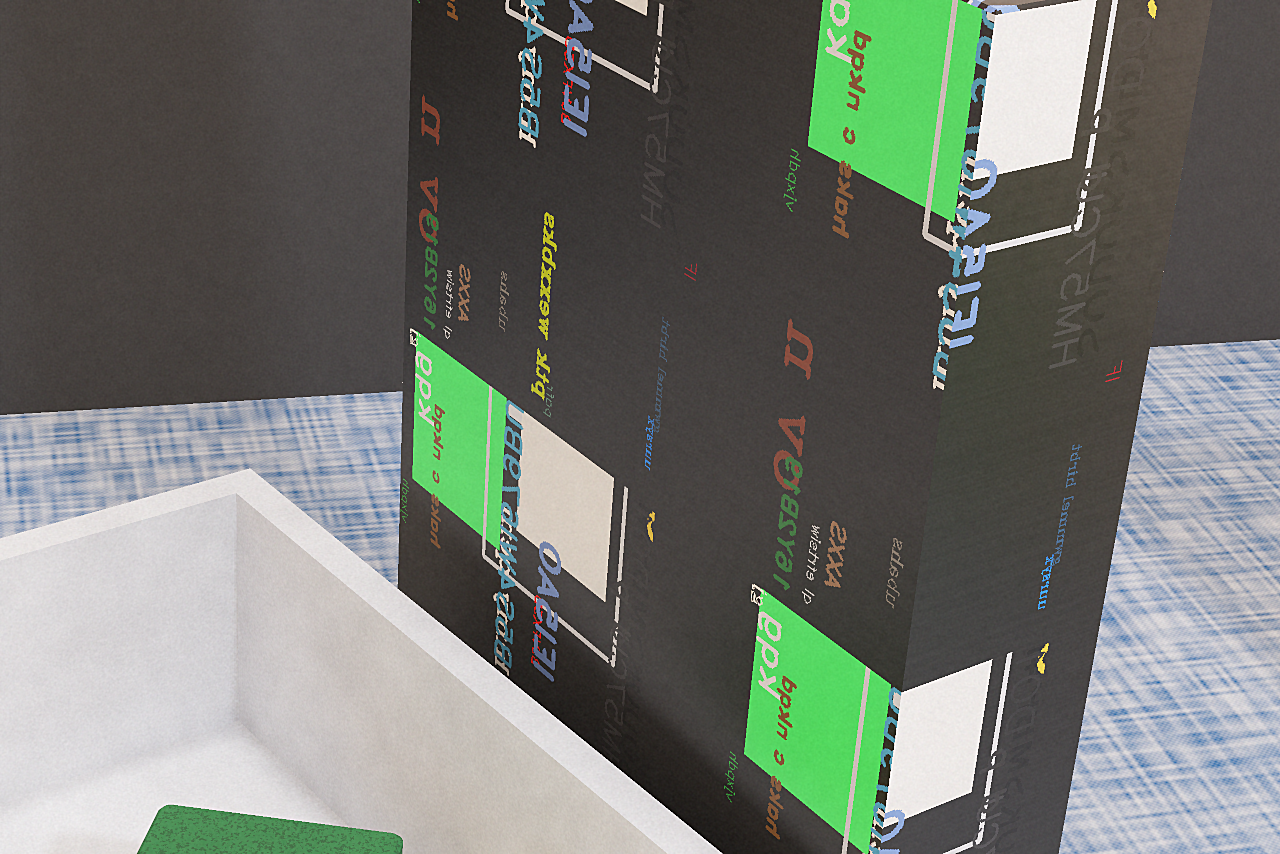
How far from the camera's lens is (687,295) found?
0.50 meters

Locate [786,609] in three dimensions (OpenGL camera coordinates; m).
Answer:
(0.030, -0.037, -0.498)

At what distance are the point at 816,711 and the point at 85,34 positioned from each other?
397 millimetres

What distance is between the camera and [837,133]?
1.481ft

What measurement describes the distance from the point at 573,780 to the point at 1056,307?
16.4 cm

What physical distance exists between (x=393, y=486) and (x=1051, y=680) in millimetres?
349

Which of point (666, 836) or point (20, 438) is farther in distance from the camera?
point (20, 438)

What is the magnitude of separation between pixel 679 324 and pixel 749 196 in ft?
0.13

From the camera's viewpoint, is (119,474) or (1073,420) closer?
(1073,420)

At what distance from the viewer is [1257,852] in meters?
0.66

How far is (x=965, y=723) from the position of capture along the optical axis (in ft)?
1.60

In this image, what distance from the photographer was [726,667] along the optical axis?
52.1 cm

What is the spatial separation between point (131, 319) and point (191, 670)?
8.04 inches

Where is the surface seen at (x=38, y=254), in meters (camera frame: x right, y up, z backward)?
(-0.199, 0.057, -0.809)

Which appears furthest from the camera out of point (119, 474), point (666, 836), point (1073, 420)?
point (119, 474)

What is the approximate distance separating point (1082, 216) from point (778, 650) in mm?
115

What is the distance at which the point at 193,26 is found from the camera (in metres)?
0.79

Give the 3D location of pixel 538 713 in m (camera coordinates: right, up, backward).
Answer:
(-0.023, -0.066, -0.563)

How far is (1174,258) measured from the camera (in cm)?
92.8

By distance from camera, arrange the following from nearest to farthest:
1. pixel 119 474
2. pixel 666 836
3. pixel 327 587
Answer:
1. pixel 666 836
2. pixel 327 587
3. pixel 119 474

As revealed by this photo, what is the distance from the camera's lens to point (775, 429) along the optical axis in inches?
19.20

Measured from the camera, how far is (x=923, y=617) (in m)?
0.47

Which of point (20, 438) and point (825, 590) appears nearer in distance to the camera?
point (825, 590)
